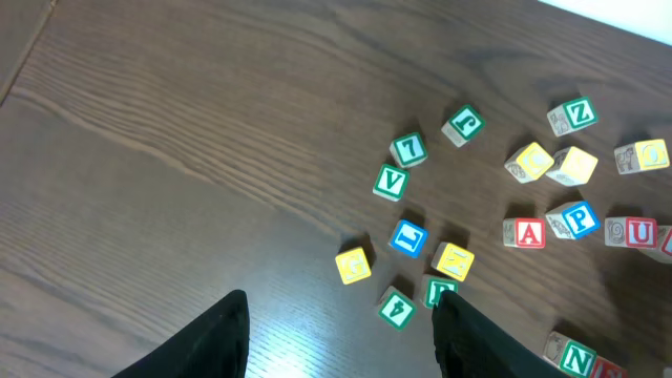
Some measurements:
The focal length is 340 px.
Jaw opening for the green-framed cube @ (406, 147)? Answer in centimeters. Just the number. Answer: 3.4
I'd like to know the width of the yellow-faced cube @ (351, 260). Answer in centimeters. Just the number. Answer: 2.9
